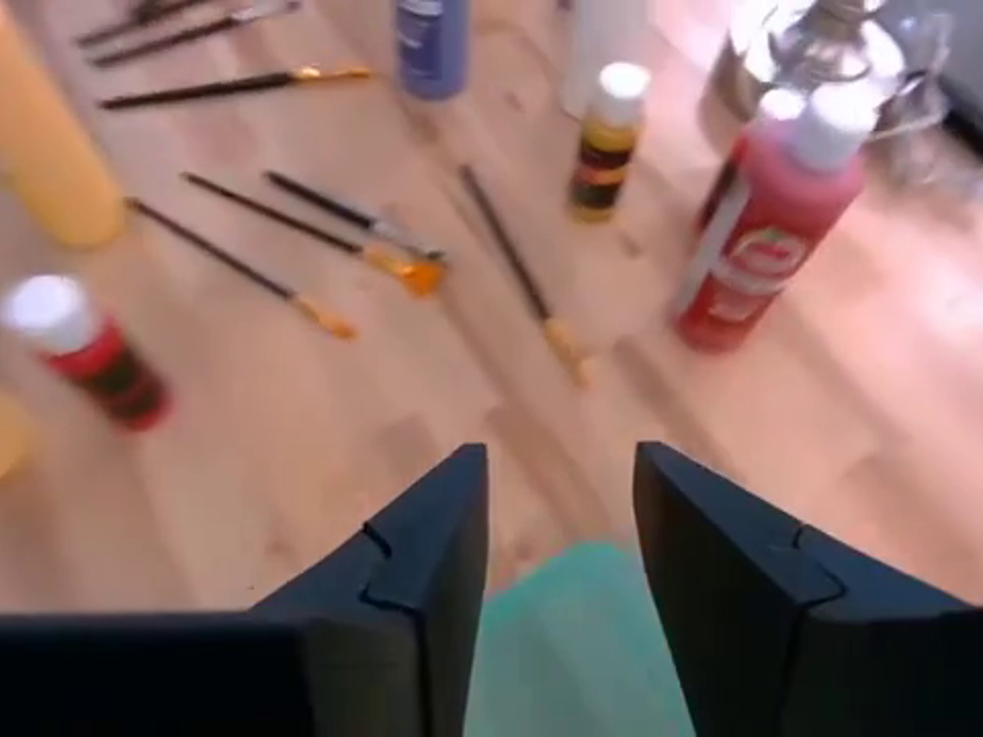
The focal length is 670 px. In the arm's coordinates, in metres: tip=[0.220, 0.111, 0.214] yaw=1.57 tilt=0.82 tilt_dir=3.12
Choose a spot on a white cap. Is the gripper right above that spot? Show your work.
White cap: at (50, 310)
Where the gripper would land: (522, 619)
Gap right in the picture ~ -0.192 m
Gap up in the picture ~ 0.103 m
Picture right, in the arm's axes = (cos(yaw), sin(yaw)) = (cos(1.57), sin(1.57)) = (0.001, 1.000)
Picture up, in the arm's axes = (-sin(yaw), cos(yaw)) = (-1.000, 0.001)
Move = gap right * picture right + gap up * picture up = -0.192 * (0.001, 1.000) + 0.103 * (-1.000, 0.001) = (-0.103, -0.192) m
New position = tip + move = (0.220, 0.111) + (-0.103, -0.192) = (0.117, -0.081) m
Distance to move = sqrt((-0.103)**2 + (-0.192)**2) = 0.218 m
Lined up (within 0.02 m)? 0.218 >= 0.02, so no
